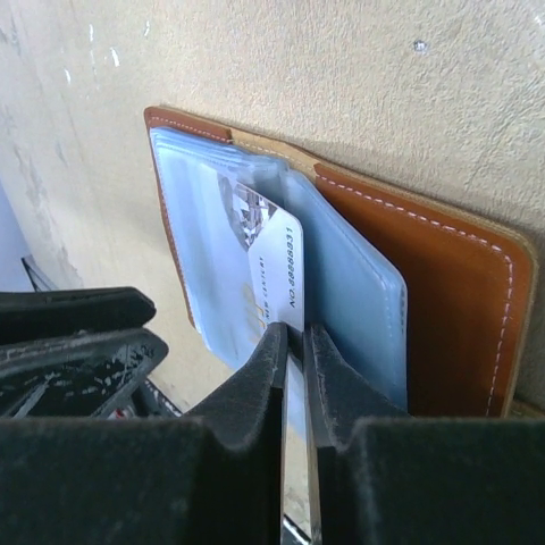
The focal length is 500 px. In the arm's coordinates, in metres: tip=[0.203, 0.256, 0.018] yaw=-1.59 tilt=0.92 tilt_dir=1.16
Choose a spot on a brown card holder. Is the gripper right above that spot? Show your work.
Brown card holder: at (464, 260)
Spot straight below the gripper: (325, 316)
Error right in the image ≈ 0.047 m
Error up in the image ≈ 0.045 m
Image right, in the arm's axes = (cos(yaw), sin(yaw)) = (cos(-1.59), sin(-1.59)) = (-0.019, -1.000)
Image up, in the arm's axes = (-sin(yaw), cos(yaw)) = (1.000, -0.019)
Move = error right × image right + error up × image up = 0.047 × (-0.019, -1.000) + 0.045 × (1.000, -0.019) = (0.044, -0.048) m
Target = tip + move = (0.203, 0.256) + (0.044, -0.048) = (0.247, 0.208) m
Distance to move = √(0.044² + (-0.048)²) = 0.065 m
Lined up (within 0.02 m)? 0.065 ≥ 0.02, so no
